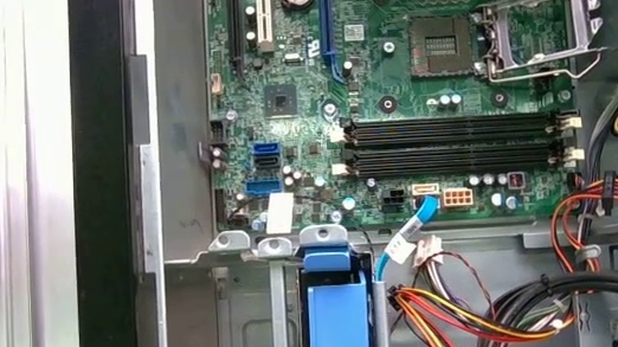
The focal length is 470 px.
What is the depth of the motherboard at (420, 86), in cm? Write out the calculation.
True span: about 24.6 cm
Opposite edges: (210, 92), (571, 83)
Span in pixels = sqrt((571 - 210)^2 + (92 - 83)^2) = 361 px
Distance from the camera = focal length * true span / span in pixels = 470 * 24.6 / 361 = 32.0 cm
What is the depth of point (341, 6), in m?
0.324
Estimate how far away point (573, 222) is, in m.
0.319
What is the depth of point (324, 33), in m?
0.316
